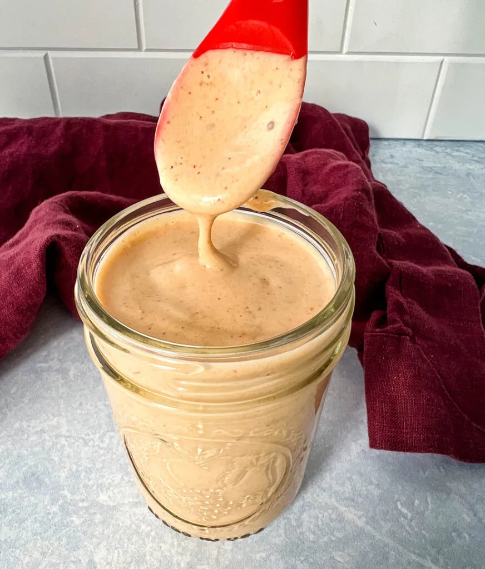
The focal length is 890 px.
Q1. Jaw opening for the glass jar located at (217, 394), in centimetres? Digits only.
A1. 6.0

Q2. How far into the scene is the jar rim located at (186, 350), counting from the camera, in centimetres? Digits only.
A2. 21.6

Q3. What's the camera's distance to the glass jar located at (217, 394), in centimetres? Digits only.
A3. 22.7

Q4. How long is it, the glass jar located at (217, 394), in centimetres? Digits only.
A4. 9.1

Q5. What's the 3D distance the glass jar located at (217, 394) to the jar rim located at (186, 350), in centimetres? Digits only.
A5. 1.8

